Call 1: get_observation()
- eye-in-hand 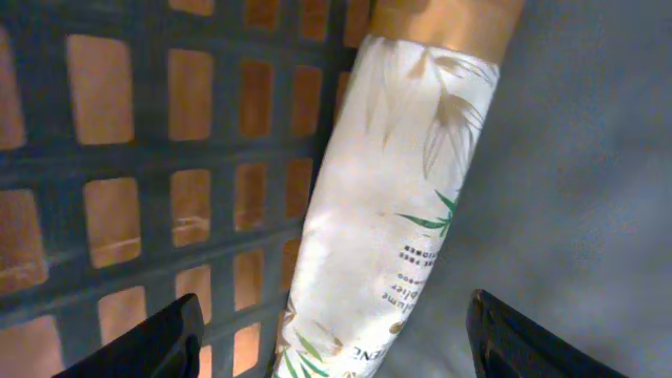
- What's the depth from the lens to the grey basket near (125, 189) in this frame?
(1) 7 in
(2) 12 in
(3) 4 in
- (3)
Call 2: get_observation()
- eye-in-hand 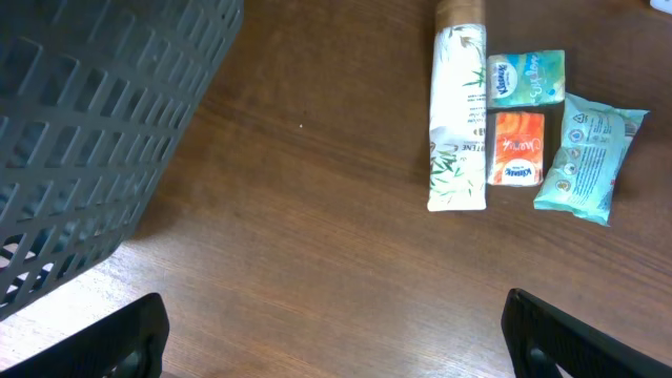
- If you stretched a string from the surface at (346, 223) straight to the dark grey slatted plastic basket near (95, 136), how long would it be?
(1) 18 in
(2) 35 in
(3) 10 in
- (3)
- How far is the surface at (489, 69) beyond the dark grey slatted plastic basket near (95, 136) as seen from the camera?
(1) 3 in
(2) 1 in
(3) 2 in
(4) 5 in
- (4)
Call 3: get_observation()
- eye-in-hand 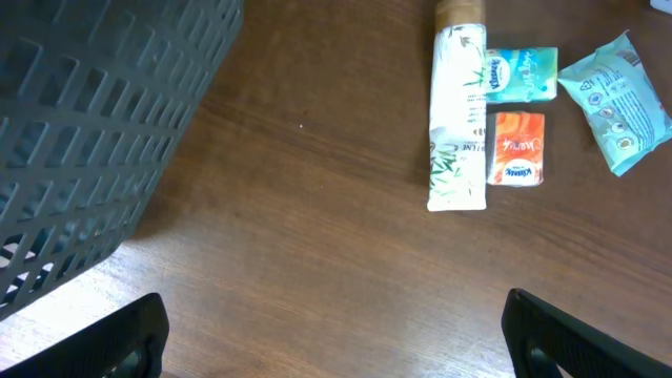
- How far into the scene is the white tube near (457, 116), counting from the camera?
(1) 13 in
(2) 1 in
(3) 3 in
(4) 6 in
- (1)
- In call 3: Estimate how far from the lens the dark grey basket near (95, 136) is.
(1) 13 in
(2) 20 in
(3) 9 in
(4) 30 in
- (3)
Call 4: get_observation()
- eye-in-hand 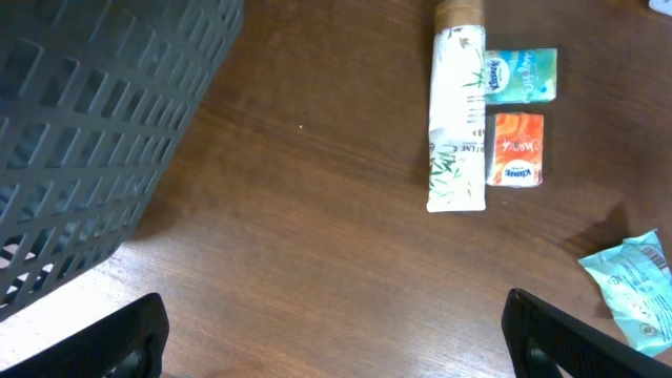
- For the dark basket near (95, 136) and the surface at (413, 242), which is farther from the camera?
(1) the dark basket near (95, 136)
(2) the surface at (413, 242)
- (2)
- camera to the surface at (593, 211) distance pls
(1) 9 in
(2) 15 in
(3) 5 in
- (2)
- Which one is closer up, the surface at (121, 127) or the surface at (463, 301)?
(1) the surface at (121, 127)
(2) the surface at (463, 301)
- (1)
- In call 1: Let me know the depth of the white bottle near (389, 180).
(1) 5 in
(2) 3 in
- (1)
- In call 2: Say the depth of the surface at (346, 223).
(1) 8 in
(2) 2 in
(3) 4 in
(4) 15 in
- (4)
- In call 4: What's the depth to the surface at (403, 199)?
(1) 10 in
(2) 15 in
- (2)
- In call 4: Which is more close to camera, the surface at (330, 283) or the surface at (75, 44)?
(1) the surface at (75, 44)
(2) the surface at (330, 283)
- (1)
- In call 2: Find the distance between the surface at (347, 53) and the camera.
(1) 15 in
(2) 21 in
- (1)
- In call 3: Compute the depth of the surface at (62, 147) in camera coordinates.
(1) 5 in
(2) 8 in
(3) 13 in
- (2)
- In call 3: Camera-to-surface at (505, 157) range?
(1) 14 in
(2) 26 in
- (1)
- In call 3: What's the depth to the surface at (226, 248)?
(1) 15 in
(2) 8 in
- (1)
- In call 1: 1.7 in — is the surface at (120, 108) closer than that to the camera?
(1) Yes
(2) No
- (2)
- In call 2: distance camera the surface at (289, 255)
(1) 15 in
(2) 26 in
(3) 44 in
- (1)
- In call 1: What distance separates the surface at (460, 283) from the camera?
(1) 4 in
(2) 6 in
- (2)
